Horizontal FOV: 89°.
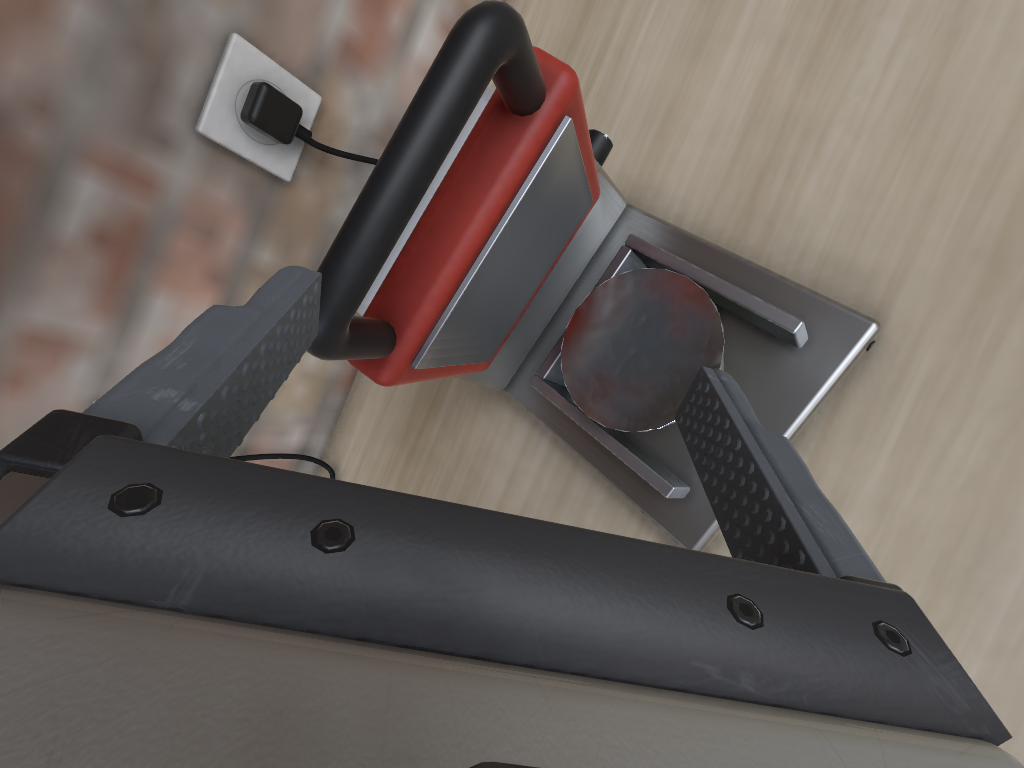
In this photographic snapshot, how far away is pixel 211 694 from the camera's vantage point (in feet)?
0.137

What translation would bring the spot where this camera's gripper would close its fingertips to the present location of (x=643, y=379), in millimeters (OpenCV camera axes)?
(87, 7, 191)

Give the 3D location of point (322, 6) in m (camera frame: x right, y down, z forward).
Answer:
(-0.168, -0.335, 0.459)

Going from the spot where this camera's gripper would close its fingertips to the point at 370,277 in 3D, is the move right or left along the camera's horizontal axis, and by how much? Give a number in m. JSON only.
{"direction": "left", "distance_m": 0.048}

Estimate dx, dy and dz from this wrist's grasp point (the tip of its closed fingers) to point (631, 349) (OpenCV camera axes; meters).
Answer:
(0.081, -0.013, 0.199)

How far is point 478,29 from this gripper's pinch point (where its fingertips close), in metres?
0.097

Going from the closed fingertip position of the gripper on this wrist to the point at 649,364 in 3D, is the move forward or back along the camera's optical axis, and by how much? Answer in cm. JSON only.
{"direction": "forward", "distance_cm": 19.1}

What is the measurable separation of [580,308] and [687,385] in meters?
0.098

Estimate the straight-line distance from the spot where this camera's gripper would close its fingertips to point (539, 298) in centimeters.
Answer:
28.6

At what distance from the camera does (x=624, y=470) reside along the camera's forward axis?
1.317 ft

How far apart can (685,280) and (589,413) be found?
109 millimetres

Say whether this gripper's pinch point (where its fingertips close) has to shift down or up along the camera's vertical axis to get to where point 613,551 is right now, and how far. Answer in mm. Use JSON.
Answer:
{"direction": "down", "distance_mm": 32}

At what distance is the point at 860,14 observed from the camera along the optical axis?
38.6 cm

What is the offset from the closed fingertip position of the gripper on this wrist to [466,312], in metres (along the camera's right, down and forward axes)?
(-0.022, -0.025, 0.099)

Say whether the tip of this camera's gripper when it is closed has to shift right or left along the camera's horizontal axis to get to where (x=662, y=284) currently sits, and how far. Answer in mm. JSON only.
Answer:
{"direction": "right", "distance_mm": 101}

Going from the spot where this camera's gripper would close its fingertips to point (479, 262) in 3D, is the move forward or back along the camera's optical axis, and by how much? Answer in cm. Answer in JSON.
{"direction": "forward", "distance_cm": 7.6}

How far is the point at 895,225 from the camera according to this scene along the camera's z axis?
0.350m

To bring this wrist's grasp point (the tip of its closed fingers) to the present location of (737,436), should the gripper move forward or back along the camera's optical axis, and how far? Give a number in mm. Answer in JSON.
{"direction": "back", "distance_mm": 25}

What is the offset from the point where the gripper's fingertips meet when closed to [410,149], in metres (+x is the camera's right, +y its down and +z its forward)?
(-0.032, -0.064, 0.010)

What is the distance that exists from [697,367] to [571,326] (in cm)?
9.7
